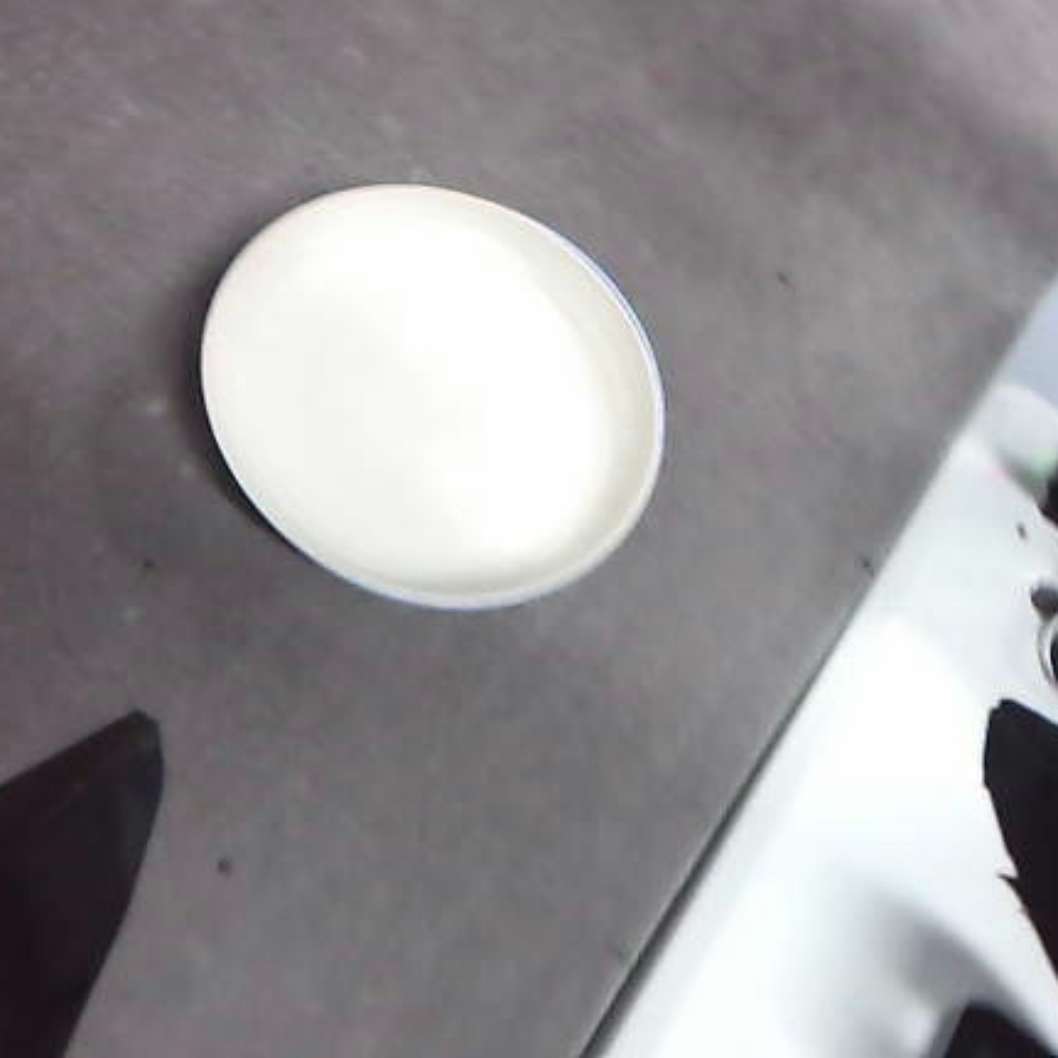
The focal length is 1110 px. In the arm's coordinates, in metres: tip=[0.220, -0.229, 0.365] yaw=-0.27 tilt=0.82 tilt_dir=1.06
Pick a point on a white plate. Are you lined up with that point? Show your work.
White plate: pixel (430, 396)
Where the gripper would land if lowered vertically: (358, 912)
Gap right in the image: about 0.014 m
Gap up in the image: about 0.217 m
Image right, in the arm's axes = (cos(yaw), sin(yaw)) = (cos(-0.27), sin(-0.27)) = (0.964, -0.267)
Image up, in the arm's axes = (-sin(yaw), cos(yaw)) = (0.267, 0.964)
Move = gap right * image right + gap up * image up = 0.014 * (0.964, -0.267) + 0.217 * (0.267, 0.964) = (0.071, 0.205) m
Goal = tip + move = (0.220, -0.229) + (0.071, 0.205) = (0.291, -0.024) m
Length of the move = sqrt(0.071^2 + 0.205^2) = 0.217 m
Lined up (within 0.02 m)? 0.217 >= 0.02, so no
